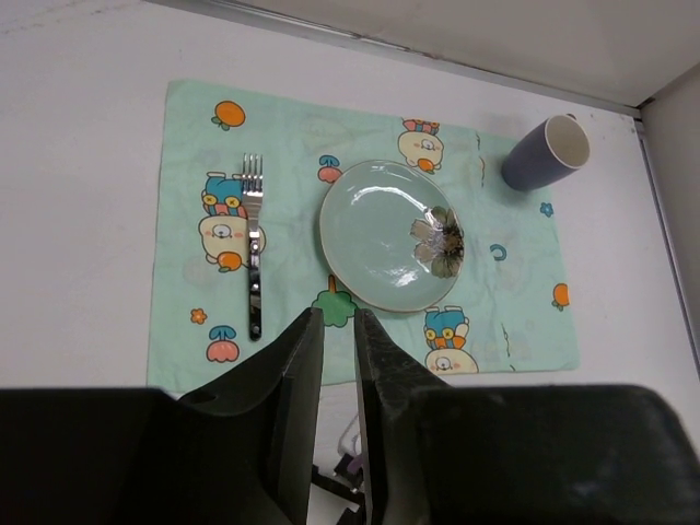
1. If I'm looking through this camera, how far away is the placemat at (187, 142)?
Around 492 mm
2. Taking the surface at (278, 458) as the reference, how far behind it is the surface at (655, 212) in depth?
Around 698 mm
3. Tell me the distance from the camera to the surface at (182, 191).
Around 475 mm
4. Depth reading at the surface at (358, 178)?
Around 552 mm
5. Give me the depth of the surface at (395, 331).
Around 521 mm
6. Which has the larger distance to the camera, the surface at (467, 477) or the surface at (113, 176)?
The surface at (113, 176)
